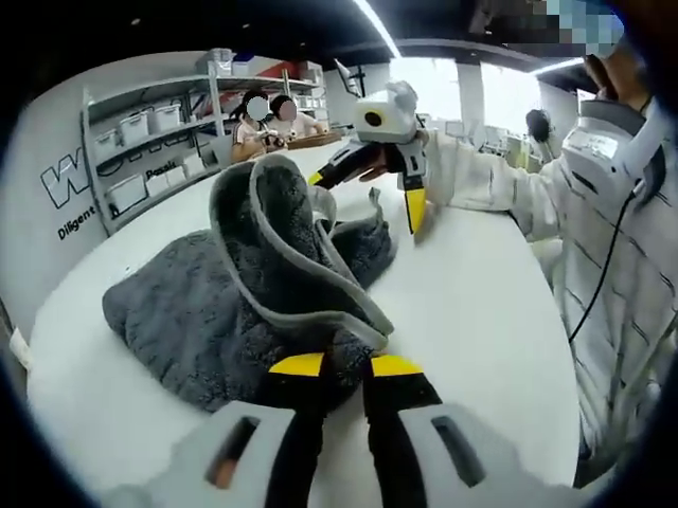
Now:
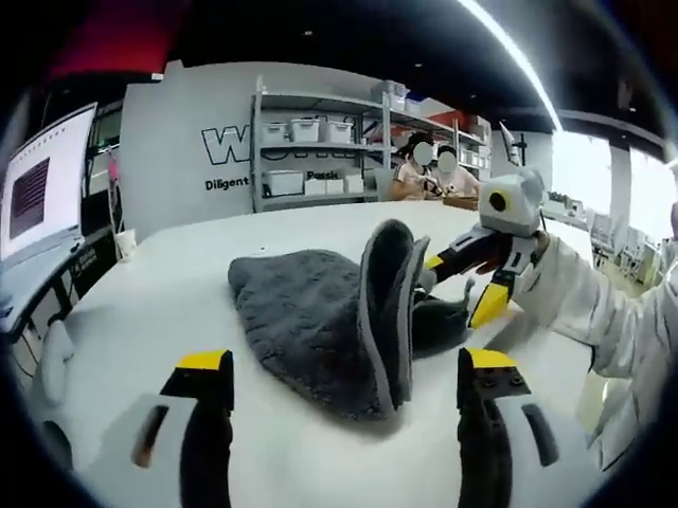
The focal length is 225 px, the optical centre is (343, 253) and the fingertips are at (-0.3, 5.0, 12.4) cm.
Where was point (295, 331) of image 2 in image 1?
[209, 348]
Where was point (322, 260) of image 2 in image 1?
[191, 245]
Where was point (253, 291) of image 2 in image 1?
[138, 322]
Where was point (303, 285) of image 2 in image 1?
[186, 282]
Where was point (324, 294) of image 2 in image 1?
[216, 279]
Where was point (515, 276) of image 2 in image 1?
[421, 178]
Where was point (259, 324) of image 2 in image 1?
[166, 362]
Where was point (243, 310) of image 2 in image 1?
[140, 354]
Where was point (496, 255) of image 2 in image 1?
[381, 161]
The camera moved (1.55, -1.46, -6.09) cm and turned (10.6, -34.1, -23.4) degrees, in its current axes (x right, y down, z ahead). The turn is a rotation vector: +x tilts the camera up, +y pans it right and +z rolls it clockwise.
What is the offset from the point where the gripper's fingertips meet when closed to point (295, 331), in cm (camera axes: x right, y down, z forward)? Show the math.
Match in image 1: (209, 348)
Lens distortion: too large to triangulate
Depth ~ 18.4 cm
Right of the camera ~ -4.2 cm
Down from the camera ~ 6.8 cm
Offset = (right, down, depth) - fingertips = (-4.2, 6.8, 18.4) - (-0.3, 5.0, 12.4) = (-3.9, 1.8, 6.0) cm
Between the fingers? no
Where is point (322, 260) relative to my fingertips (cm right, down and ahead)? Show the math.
Match in image 1: (191, 245)
Lens distortion: too large to triangulate
Depth ~ 35.8 cm
Right of the camera = (x - centre x) * depth / focal length = (322 - 343) * 35.8 / 225 = -3.3 cm
Down from the camera = (y - centre y) * depth / focal length = (260 - 253) * 35.8 / 225 = 1.1 cm
Offset = (right, down, depth) - fingertips = (-3.3, 1.1, 35.8) - (-0.3, 5.0, 12.4) = (-3.0, -3.9, 23.4) cm
Between the fingers? no
